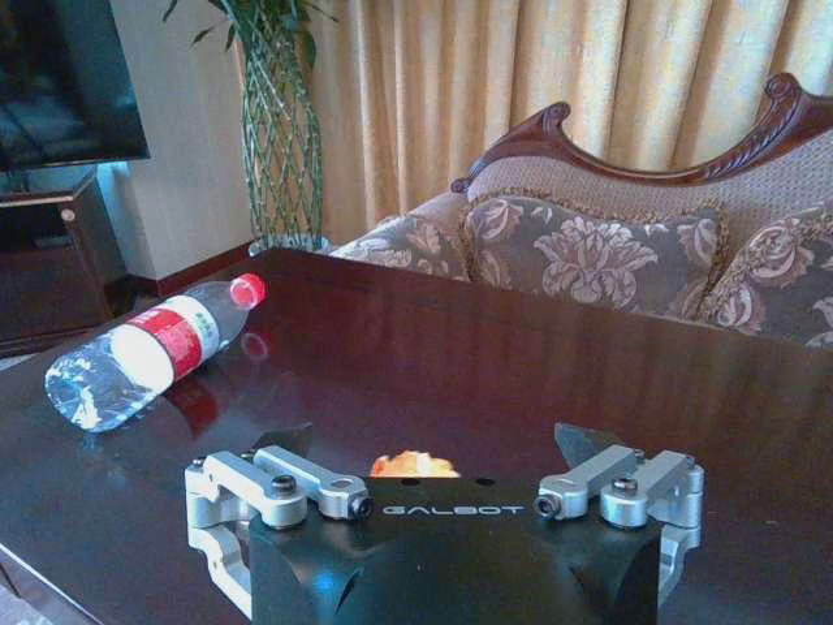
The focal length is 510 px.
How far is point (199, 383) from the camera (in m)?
0.43
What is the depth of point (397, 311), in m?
0.53
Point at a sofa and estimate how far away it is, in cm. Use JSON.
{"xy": [625, 246], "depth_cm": 137.3}
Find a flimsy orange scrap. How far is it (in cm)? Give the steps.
Position in the image: (411, 465)
Edge pixels: (372, 464), (452, 464)
Apparent size = 452 − 372 = 80 px
Physical size ≈ 5.1 cm
Depth = focal length × physical size ÷ apparent size = 510 × 5.1 ÷ 80 = 32.5 cm
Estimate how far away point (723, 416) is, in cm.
36.6
